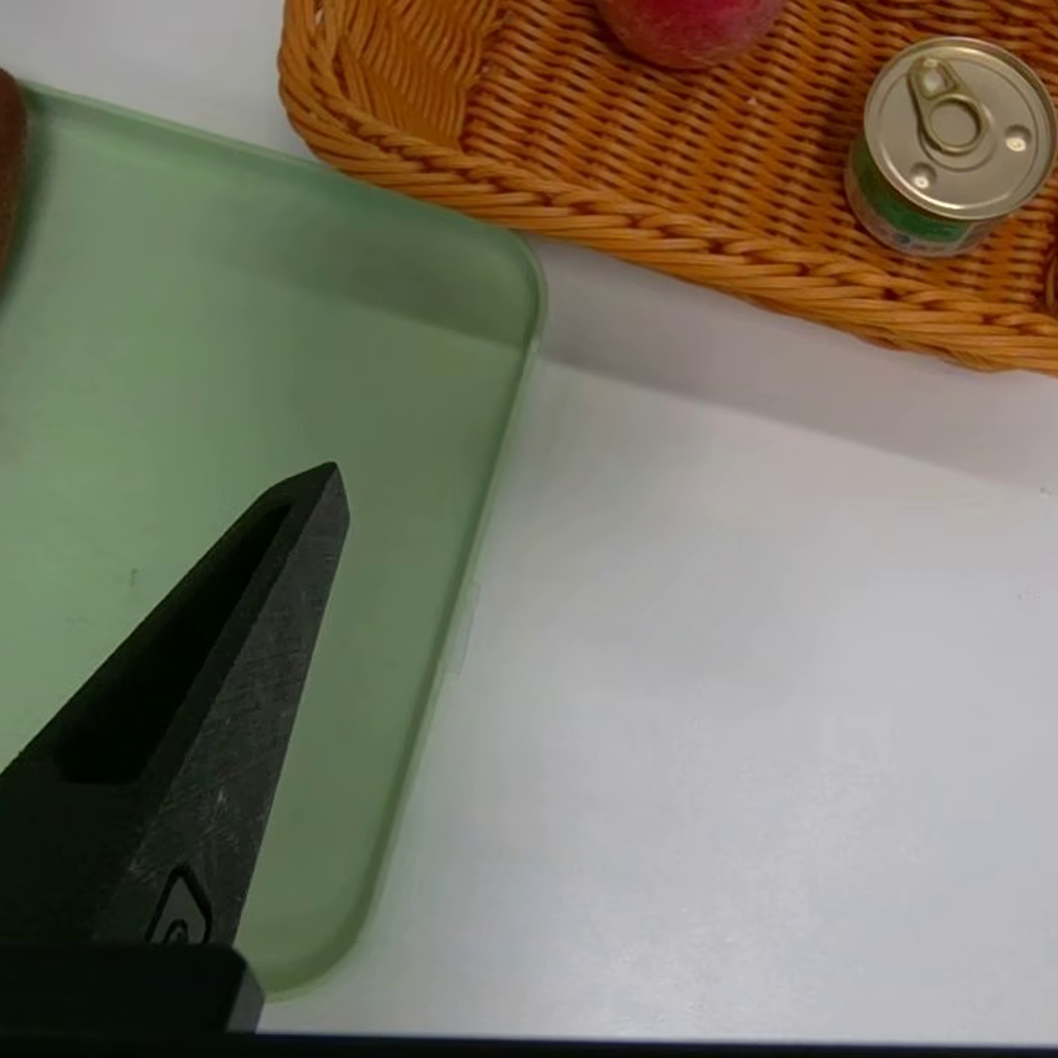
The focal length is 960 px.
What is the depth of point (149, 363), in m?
0.326
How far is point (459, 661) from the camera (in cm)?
32.3
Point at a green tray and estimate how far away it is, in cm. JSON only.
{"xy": [260, 321], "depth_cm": 33.2}
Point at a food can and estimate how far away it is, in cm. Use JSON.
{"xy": [952, 149], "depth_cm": 31.6}
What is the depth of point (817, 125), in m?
0.356
